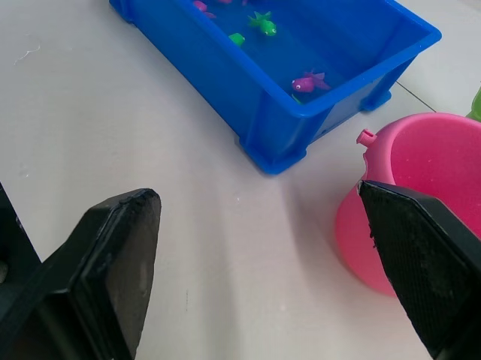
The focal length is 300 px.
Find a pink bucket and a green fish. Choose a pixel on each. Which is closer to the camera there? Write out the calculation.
Pink bucket: at (443, 154), depth ≈ 21.9 cm
Green fish: at (263, 22), depth ≈ 35.5 cm
Comparison: 21.9 < 35.5
Closer to the camera: pink bucket
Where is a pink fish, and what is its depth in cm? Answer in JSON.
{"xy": [313, 80], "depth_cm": 32.2}
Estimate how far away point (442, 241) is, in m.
0.061
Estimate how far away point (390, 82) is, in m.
0.297
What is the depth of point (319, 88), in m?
0.322
